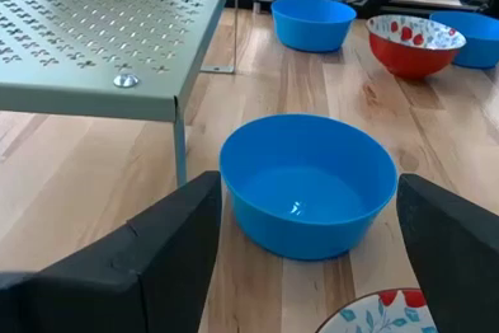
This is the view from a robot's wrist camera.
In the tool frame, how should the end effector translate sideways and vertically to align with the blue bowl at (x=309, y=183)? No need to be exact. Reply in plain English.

You'd move 0.01 m right and 0.10 m down.

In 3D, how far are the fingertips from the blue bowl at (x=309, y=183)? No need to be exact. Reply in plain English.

Approximately 0.22 m.

